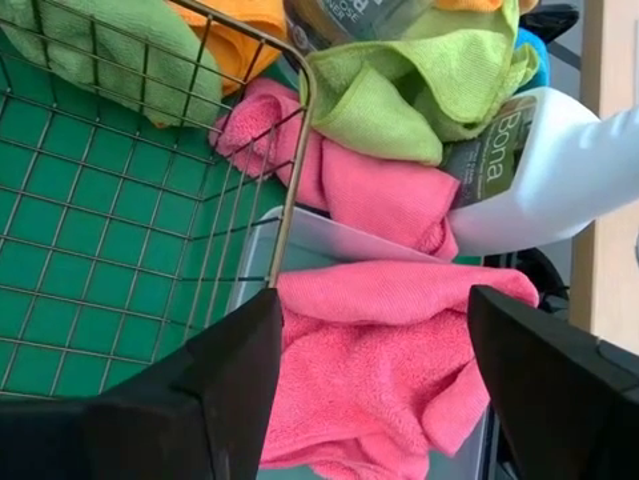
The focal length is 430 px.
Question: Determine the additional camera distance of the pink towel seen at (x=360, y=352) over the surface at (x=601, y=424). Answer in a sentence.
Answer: Subtracting the depth of the surface at (x=601, y=424) from that of the pink towel seen at (x=360, y=352) gives 22.8 centimetres.

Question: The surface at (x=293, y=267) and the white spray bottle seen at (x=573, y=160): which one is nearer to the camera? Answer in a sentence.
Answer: For the surface at (x=293, y=267) versus the white spray bottle seen at (x=573, y=160), closer to the camera is the white spray bottle seen at (x=573, y=160).

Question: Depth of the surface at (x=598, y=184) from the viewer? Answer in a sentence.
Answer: The distance from the camera to the surface at (x=598, y=184) is 23.6 centimetres.

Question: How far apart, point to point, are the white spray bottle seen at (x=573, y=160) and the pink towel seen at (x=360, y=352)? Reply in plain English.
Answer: Straight-line distance, the white spray bottle seen at (x=573, y=160) to the pink towel seen at (x=360, y=352): 17.5 centimetres.

